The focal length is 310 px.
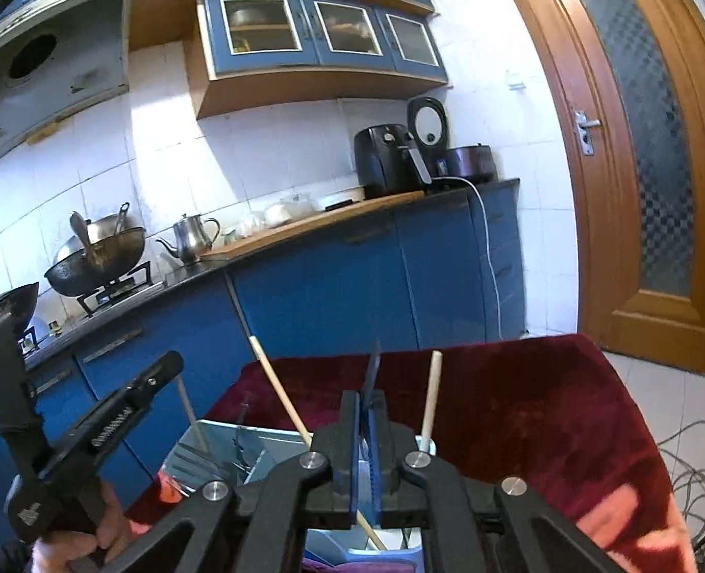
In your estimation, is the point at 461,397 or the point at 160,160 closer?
the point at 461,397

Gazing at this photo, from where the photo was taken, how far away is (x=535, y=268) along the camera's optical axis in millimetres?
1294

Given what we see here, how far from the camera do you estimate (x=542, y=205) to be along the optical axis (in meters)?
1.161

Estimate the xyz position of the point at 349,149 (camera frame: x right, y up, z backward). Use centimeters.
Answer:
(-1.5, 62.0, -132.1)

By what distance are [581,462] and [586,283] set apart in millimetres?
1193

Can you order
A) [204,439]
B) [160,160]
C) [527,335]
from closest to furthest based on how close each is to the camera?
[204,439] → [160,160] → [527,335]

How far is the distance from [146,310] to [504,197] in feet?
4.299

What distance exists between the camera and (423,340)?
0.966 meters

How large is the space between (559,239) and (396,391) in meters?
1.195

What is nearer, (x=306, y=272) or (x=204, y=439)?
(x=204, y=439)

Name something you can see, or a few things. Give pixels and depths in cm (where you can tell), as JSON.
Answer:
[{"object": "dark red blanket", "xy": [536, 415], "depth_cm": 26.4}, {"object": "metal fork", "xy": [373, 374]}, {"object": "holder", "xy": [215, 435], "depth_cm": 21.7}]

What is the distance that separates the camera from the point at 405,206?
83.9 cm

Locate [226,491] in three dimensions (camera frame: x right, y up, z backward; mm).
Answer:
(-30, -47, -57)

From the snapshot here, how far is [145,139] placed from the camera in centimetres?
84.6

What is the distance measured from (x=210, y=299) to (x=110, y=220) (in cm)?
34.7

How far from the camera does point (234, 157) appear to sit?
105.2cm

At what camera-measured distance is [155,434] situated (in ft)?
1.719

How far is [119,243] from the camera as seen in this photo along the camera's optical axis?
575mm
